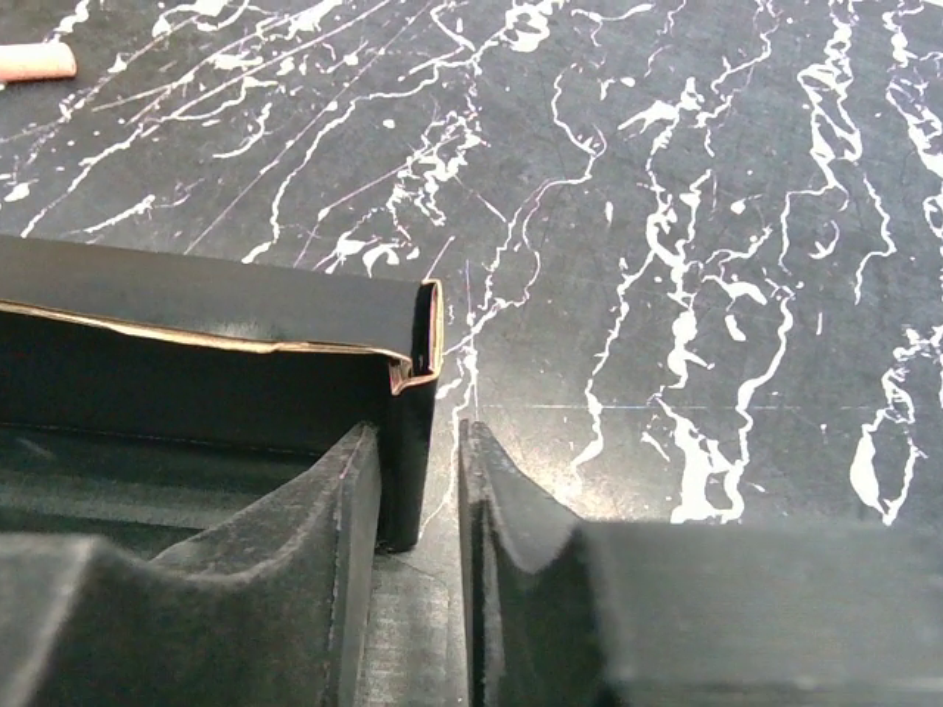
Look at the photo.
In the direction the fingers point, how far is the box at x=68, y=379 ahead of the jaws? ~0.5 in
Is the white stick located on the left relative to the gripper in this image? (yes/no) Yes
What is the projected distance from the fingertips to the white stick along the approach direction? ~7.3 in
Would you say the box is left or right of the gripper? Left
